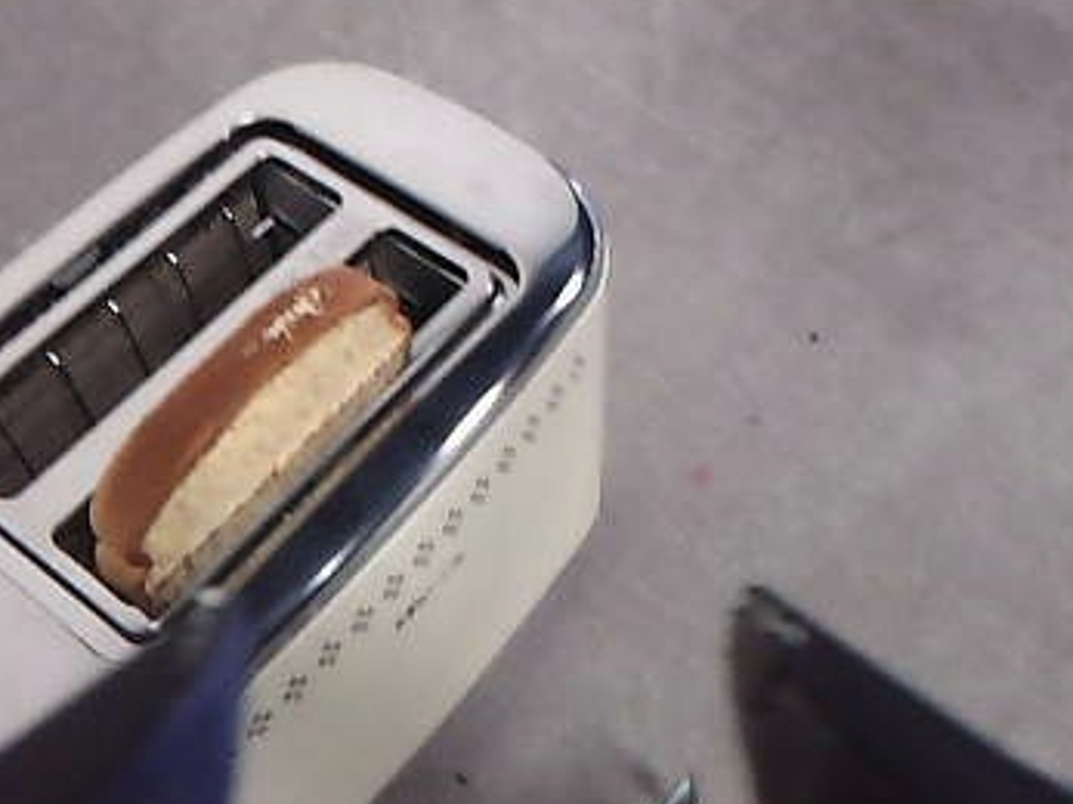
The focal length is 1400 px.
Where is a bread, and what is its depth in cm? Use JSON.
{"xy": [286, 384], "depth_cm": 36.8}
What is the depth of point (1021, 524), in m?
0.571
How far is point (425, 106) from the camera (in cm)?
47.5
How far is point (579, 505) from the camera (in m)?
0.529
